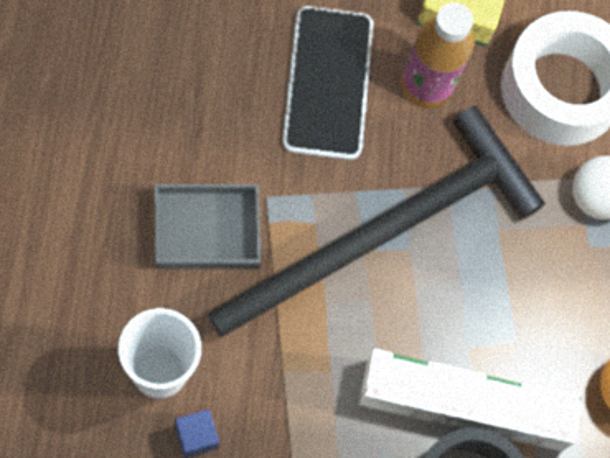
Find the depth of point 508,109.
=> about 4.3 ft
Give the 3D distance separating point 505,386 and point 340,303.
=> about 0.5 ft
Depth estimate for point 290,88, please.
=> about 4.2 ft
what depth is point 248,303 at
=> about 3.9 ft
Compute the depth of point 340,303 in camera coordinates.
=> about 4.0 ft
Is the separation between point 505,386 and the camera under 2.5 ft?
=> nope
